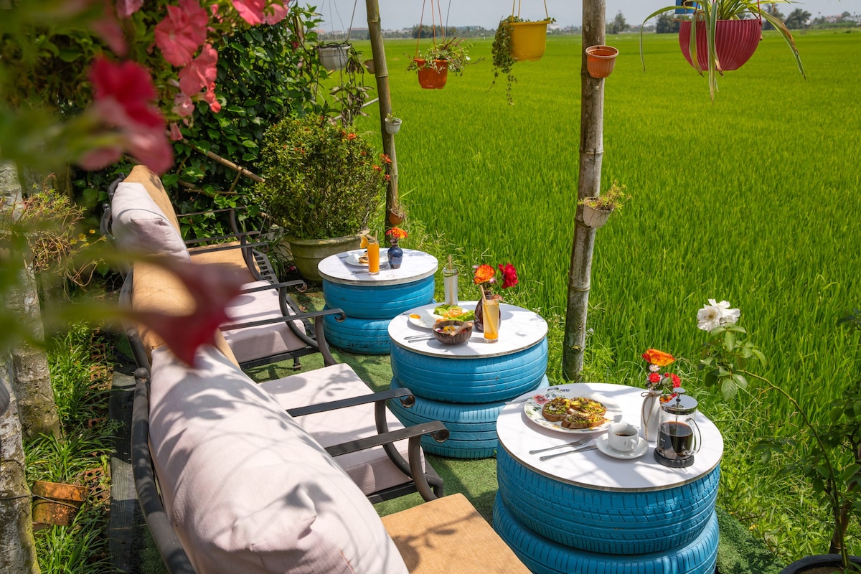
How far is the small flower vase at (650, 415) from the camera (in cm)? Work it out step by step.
Edges: (651, 389), (647, 441)
Actual span ≈ 18.3 cm
Span in pixels = √((651 − 647)² + (441 − 389)²) = 52 px
Focal length ≈ 650 px
Distance = focal length × actual span ÷ span in pixels = 650 × 18.3 ÷ 52 = 228.8 cm
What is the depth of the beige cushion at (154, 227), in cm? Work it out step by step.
Edges: (124, 182), (186, 261)
Actual span ≈ 37.8 cm
Span in pixels = √((186 − 124)² + (261 − 182)²) = 100 px
Distance = focal length × actual span ÷ span in pixels = 650 × 37.8 ÷ 100 = 245.7 cm
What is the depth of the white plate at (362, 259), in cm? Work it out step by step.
Edges: (340, 259), (387, 258)
Actual span ≈ 33.0 cm
Span in pixels = √((387 − 340)² + (259 − 258)²) = 47 px
Distance = focal length × actual span ÷ span in pixels = 650 × 33.0 ÷ 47 = 456.4 cm
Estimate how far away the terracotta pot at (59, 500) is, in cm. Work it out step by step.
Edges: (32, 493), (87, 493)
Actual span ≈ 22.4 cm
Span in pixels = 87 − 32 = 55 px
Distance = focal length × actual span ÷ span in pixels = 650 × 22.4 ÷ 55 = 264.7 cm
